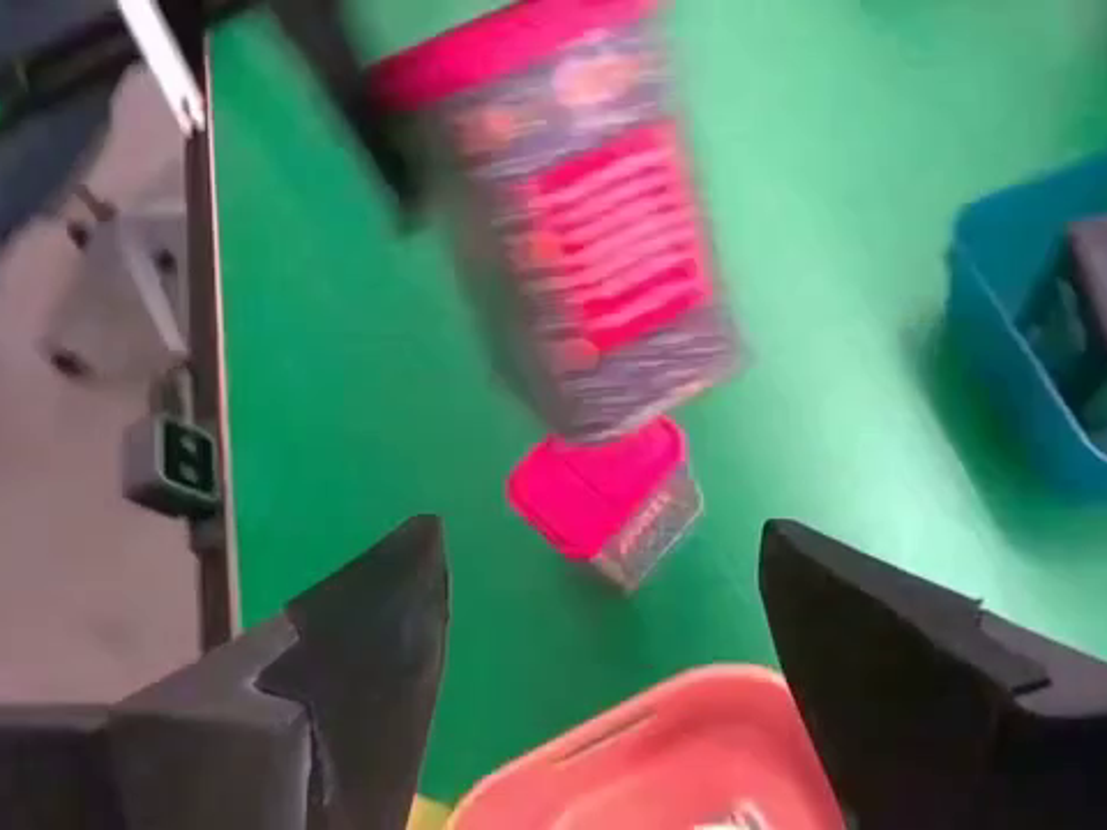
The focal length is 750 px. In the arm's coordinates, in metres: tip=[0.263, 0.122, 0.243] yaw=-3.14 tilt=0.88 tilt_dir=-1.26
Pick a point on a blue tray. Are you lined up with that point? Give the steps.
Blue tray: at (1055, 411)
Spot straight below the gripper: (734, 680)
Offset right in the picture: about 0.123 m
Offset up in the picture: about 0.093 m
Picture right, in the arm's axes = (cos(yaw), sin(yaw)) = (cos(-3.14), sin(-3.14)) = (-1.000, -0.002)
Picture up, in the arm's axes = (-sin(yaw), cos(yaw)) = (0.002, -1.000)
Move = offset right * picture right + offset up * picture up = 0.123 * (-1.000, -0.002) + 0.093 * (0.002, -1.000) = (-0.123, -0.093) m
Goal = tip + move = (0.263, 0.122) + (-0.123, -0.093) = (0.140, 0.029) m
Length of the move = sqrt((-0.123)^2 + (-0.093)^2) = 0.154 m
Lined up (within 0.02 m)? 0.154 >= 0.02, so no
